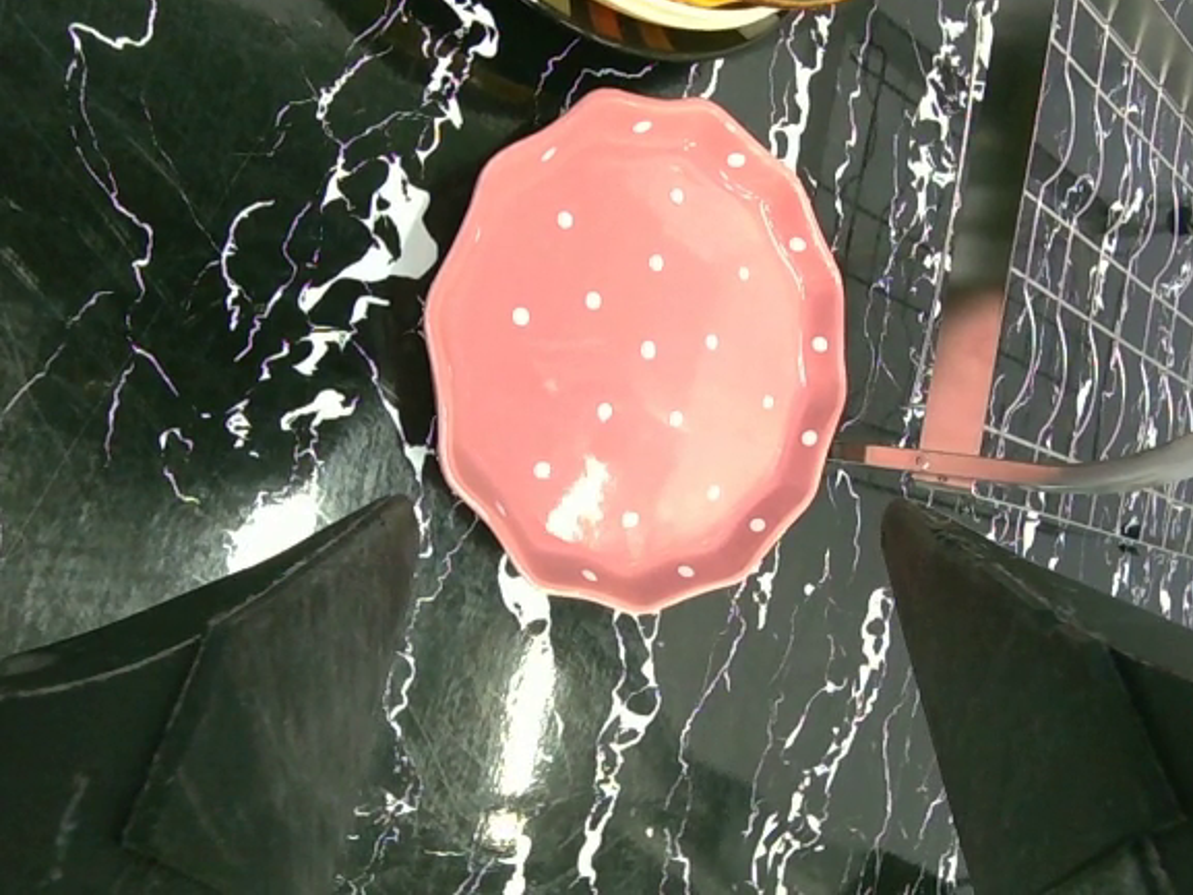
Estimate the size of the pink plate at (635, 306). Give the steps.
Physical size ≈ 19.0 cm
Edge pixels: (635, 96), (635, 610)
Size in the image = 610 - 96 = 514 px
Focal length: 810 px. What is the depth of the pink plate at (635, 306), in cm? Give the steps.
Distance from the camera = focal length * physical size / size in the image = 810 * 19.0 / 514 = 29.9 cm
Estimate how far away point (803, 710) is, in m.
0.403
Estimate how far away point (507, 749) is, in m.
0.304
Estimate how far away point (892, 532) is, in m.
0.144
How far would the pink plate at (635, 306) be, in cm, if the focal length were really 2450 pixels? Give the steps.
Distance from the camera = focal length * physical size / size in the image = 2450 * 19.0 / 514 = 90.6 cm
